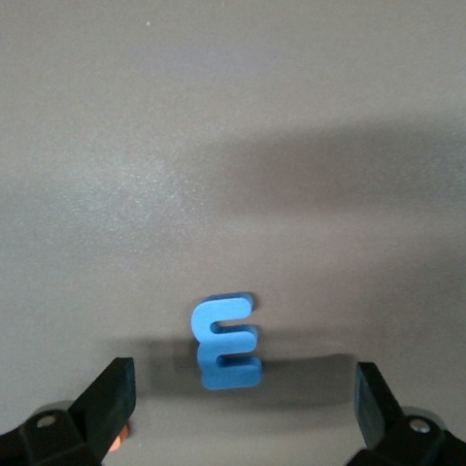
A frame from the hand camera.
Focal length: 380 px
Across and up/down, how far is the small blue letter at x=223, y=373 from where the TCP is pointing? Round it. Left: 1 cm, up: 1 cm
